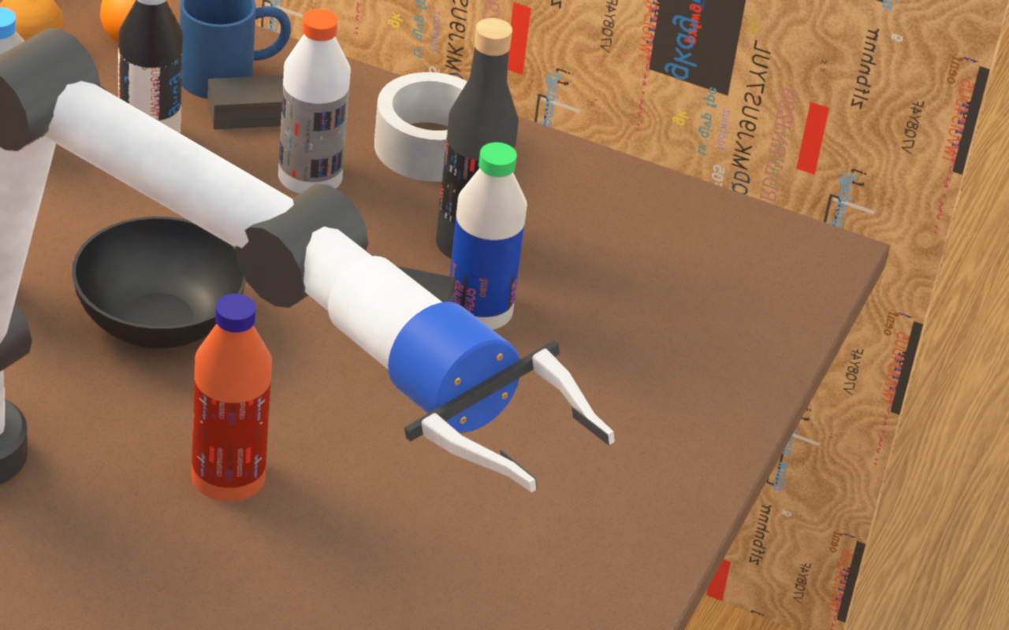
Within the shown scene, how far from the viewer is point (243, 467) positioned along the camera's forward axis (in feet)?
7.036

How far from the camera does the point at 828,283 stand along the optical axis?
244.2cm

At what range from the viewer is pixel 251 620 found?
2072 mm

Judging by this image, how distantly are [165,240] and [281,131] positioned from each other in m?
0.166

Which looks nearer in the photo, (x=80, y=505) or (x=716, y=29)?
(x=80, y=505)

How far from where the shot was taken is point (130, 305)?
232.4 centimetres

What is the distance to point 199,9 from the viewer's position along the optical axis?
256.5 cm

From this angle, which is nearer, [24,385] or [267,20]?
[24,385]

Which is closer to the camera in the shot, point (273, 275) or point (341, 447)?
point (273, 275)

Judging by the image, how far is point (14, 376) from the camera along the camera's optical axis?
88.58 inches

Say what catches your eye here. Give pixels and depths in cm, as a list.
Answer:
- mug [224,40]: 251.7 cm
- bottle [314,106]: 240.1 cm

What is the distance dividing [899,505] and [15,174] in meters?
1.714

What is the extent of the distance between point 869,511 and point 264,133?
2.957 ft

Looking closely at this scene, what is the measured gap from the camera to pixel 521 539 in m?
2.165

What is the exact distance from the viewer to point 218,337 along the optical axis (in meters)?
2.078

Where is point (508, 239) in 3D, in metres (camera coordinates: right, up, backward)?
(0.004, 0.063, -2.289)

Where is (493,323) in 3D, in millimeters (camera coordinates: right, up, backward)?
(-10, -7, -2347)

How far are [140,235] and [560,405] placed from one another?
388mm
